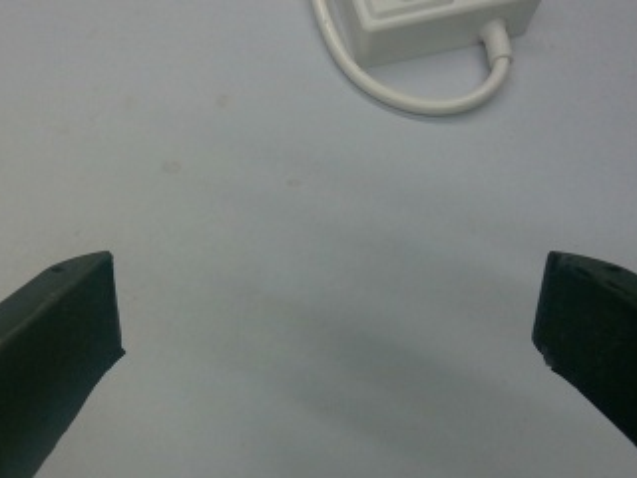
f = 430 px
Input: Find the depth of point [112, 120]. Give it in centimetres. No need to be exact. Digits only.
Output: 21
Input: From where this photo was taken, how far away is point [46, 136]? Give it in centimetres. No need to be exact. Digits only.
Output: 20
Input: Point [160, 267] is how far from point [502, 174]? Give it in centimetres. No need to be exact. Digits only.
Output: 15
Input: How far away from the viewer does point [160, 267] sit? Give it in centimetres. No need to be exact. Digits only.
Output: 18
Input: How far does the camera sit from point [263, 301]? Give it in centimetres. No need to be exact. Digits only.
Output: 18
